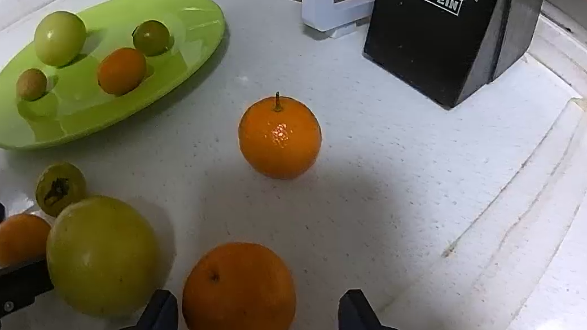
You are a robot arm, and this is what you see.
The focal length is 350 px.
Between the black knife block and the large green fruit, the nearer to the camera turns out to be the large green fruit.
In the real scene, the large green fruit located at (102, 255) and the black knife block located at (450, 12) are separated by 9 inches, point to point.
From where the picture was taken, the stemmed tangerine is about 6 inches away.
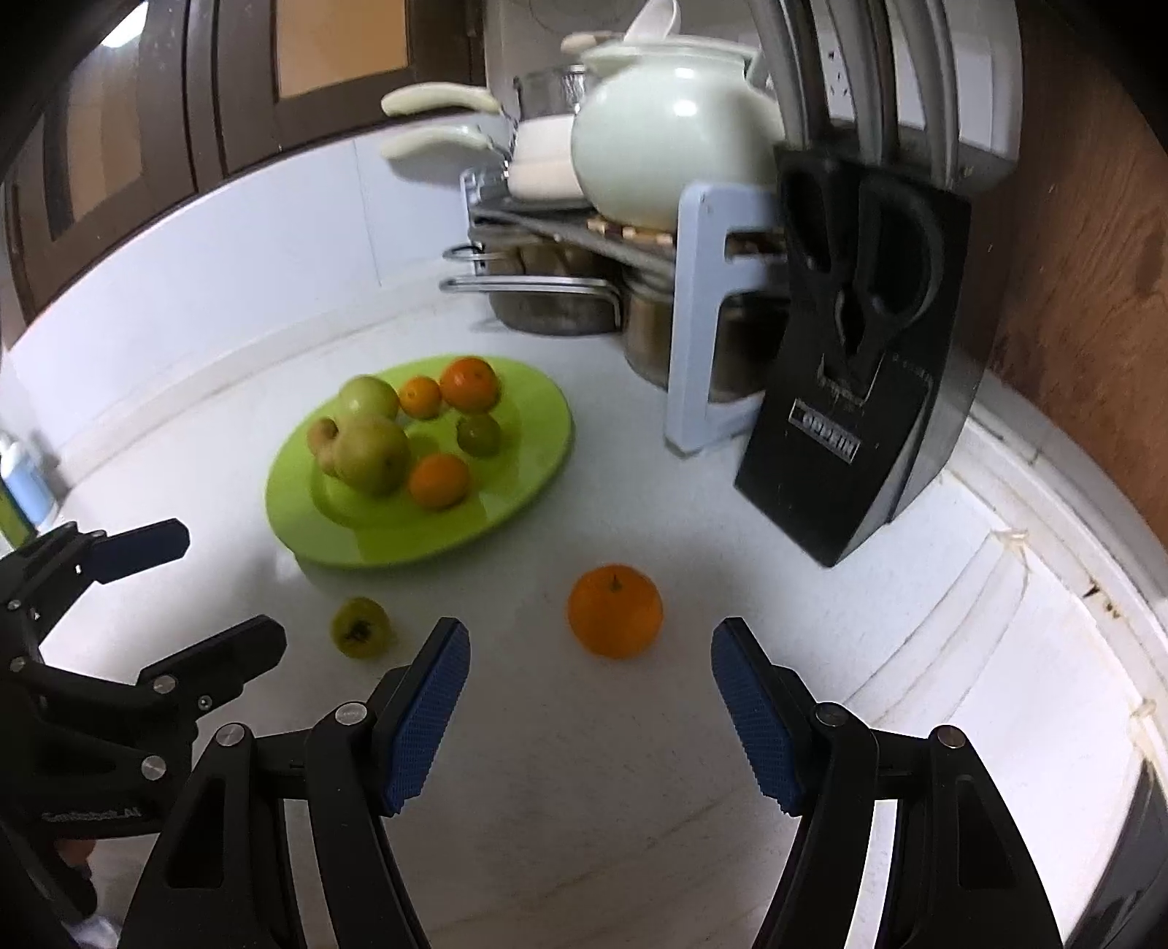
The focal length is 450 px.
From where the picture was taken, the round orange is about 7 inches away.
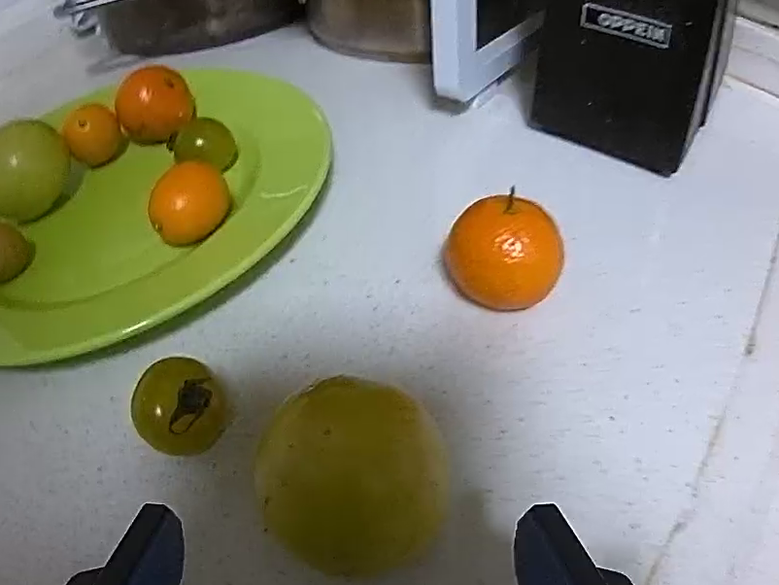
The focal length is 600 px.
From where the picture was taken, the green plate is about 8 inches away.
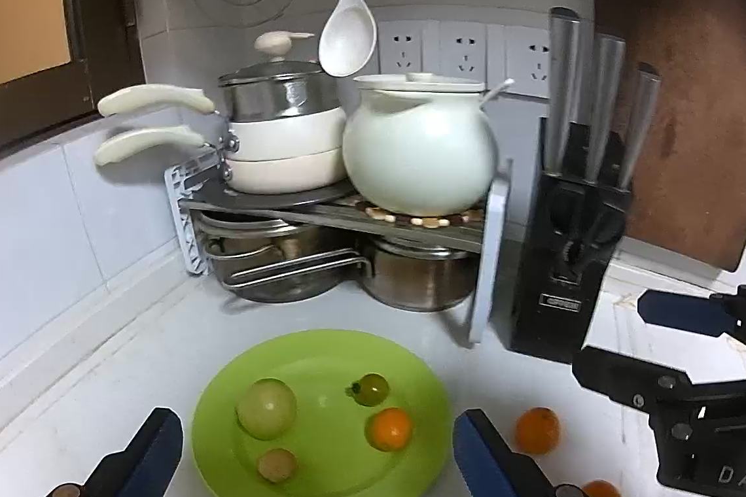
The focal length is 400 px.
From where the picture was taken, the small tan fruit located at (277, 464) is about 11 inches away.
